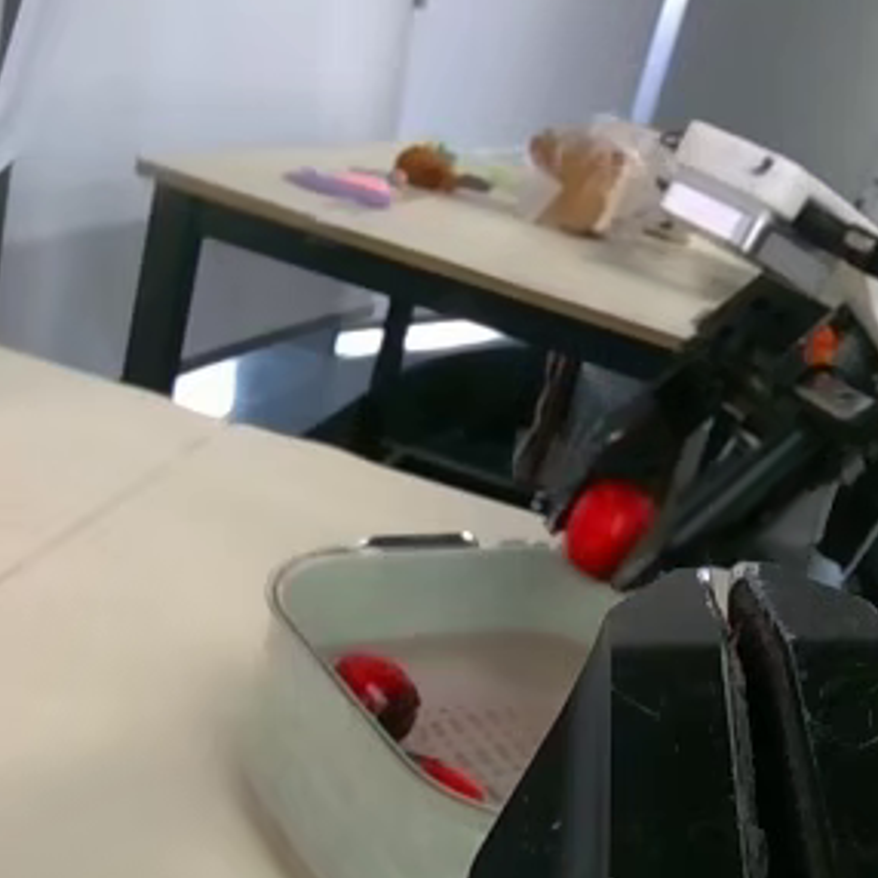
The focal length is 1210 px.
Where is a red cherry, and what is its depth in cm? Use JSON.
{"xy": [615, 511], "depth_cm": 34.6}
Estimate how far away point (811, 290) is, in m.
0.331
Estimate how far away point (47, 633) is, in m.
0.448
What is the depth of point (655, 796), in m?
0.063
